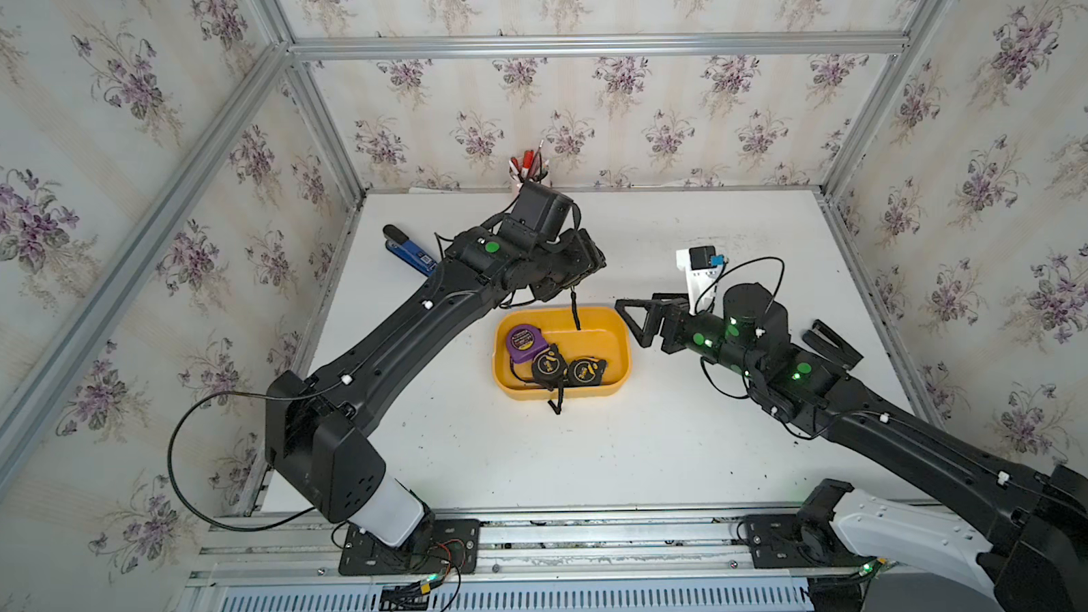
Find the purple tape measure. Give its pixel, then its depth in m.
(522, 340), 0.934 m
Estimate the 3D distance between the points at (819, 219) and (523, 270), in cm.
90.4
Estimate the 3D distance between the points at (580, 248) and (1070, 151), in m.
0.69
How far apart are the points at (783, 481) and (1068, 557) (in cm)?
44.8
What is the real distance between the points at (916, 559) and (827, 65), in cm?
87.4
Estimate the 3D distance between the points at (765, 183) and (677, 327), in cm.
75.3
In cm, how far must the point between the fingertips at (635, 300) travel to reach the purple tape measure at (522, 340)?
28.2
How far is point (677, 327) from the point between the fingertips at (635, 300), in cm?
10.8
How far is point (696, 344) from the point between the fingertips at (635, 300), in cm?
12.5
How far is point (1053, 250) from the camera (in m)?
0.72
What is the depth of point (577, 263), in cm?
69.0
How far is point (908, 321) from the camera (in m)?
1.01
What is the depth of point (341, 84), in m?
1.04
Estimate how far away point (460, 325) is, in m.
0.52
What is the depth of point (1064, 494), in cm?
41.3
